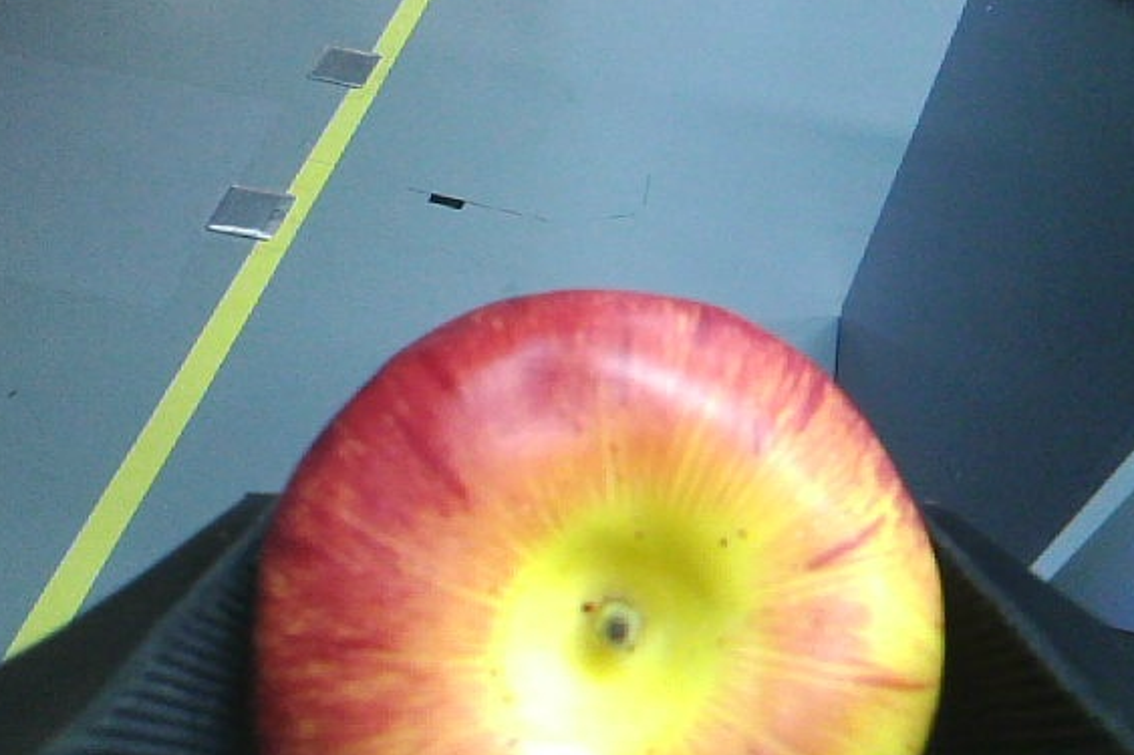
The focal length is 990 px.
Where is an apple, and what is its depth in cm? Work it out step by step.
Pixel: (599, 574)
Endpoints: (260, 563), (933, 563)
Apparent size = 933 − 260 = 673 px
True size ≈ 7.1 cm
Depth = focal length × true size / apparent size = 990 × 7.1 / 673 = 10.4 cm
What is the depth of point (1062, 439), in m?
0.705
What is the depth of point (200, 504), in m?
1.421
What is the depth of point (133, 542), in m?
1.380
